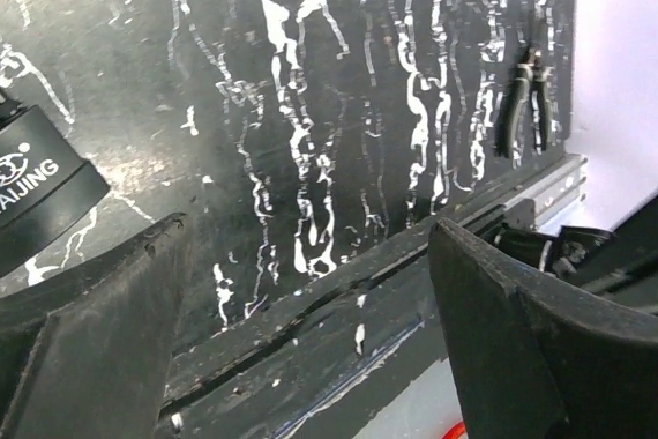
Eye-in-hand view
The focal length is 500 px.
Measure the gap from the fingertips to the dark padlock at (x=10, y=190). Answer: roughly 4.9 inches
